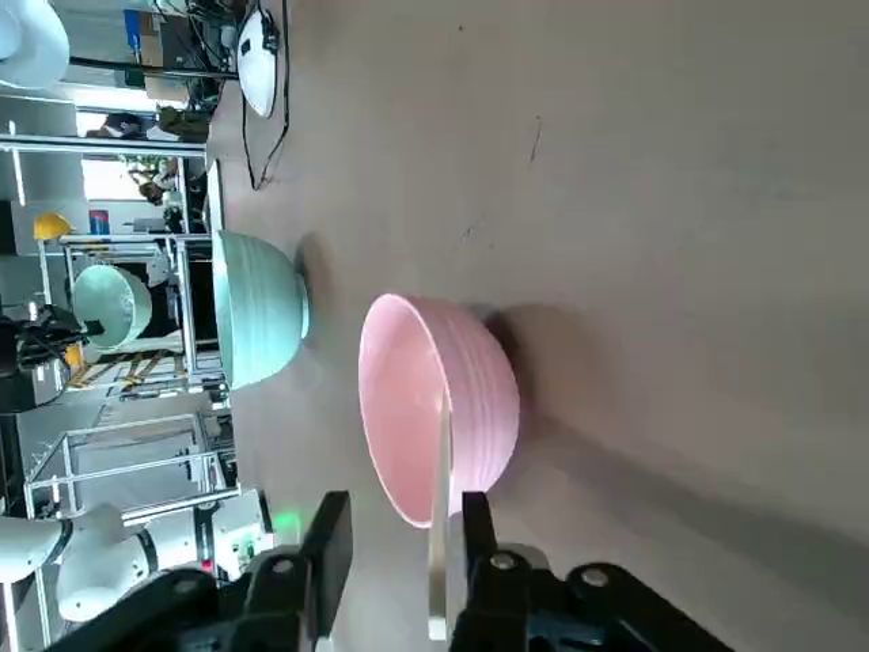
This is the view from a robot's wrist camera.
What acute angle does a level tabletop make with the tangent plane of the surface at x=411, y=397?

Roughly 64°

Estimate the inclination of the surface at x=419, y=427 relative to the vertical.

Roughly 27°

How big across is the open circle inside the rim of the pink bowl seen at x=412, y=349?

Roughly 0.114 m

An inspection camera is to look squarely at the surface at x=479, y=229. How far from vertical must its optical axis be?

Roughly 0°

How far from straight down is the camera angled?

Roughly 63°

